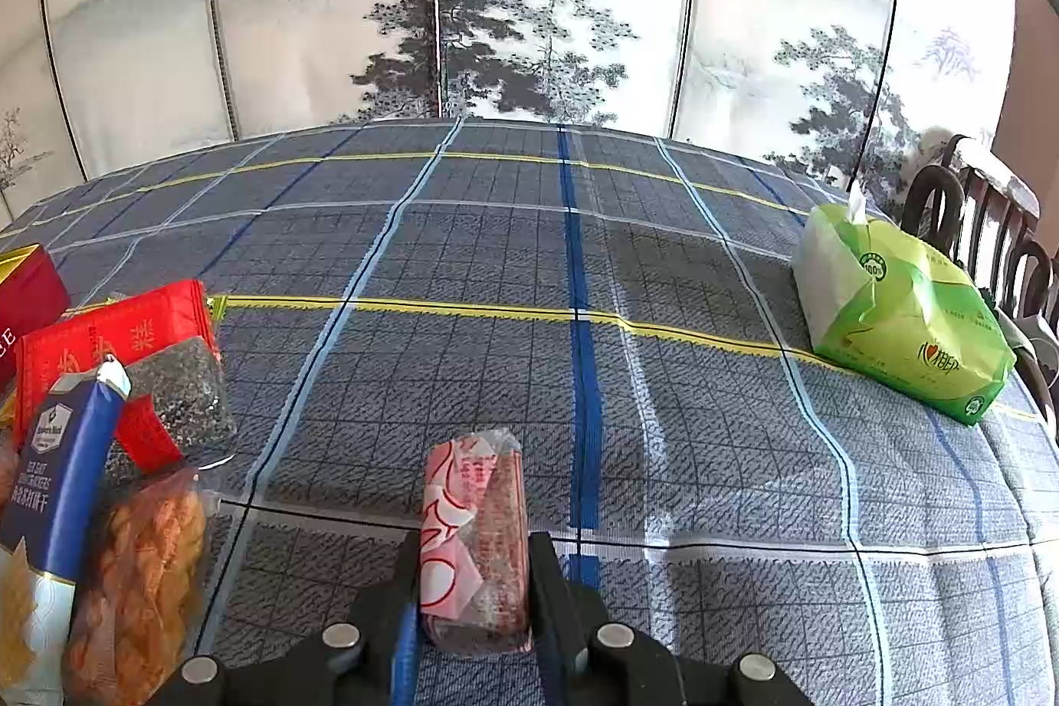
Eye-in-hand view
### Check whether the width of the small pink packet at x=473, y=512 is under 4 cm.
Yep

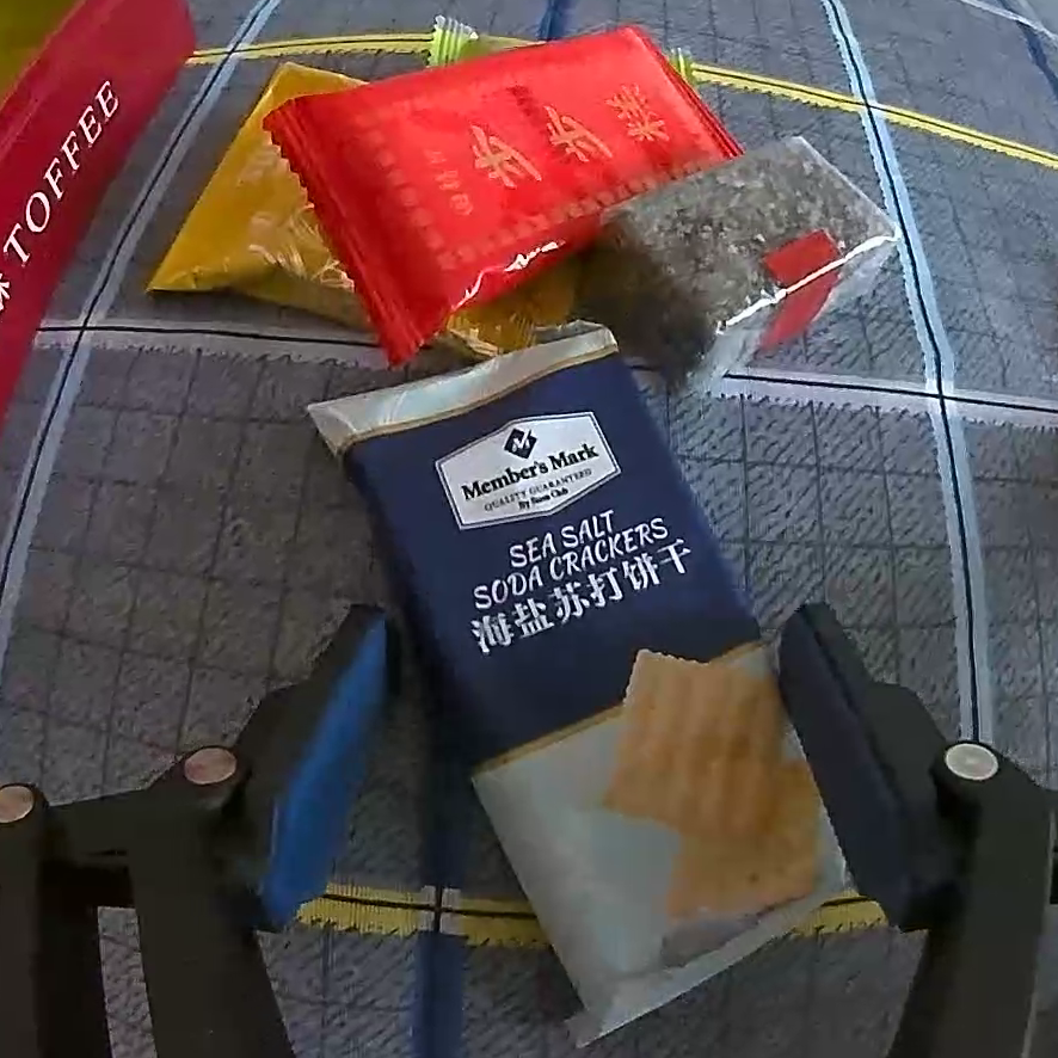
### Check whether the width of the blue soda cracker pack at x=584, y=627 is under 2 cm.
Nope

